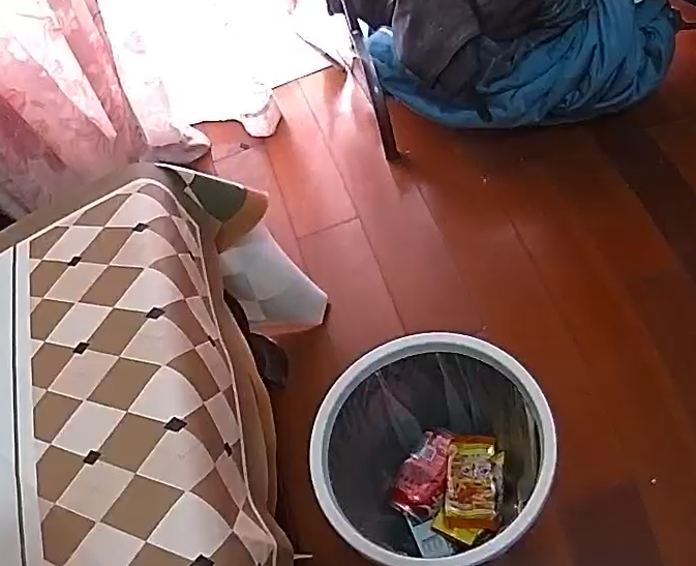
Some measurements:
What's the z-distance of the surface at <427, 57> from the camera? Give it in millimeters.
Approximately 1072 mm.
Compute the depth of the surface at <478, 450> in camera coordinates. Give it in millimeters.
Roughly 744 mm.
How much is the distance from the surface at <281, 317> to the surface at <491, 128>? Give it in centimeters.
Somewhere around 58 cm.
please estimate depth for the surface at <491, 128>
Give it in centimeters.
I'd say 124 cm.
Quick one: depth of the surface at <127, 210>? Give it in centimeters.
Maybe 67 cm.
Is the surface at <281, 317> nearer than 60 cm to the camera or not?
no
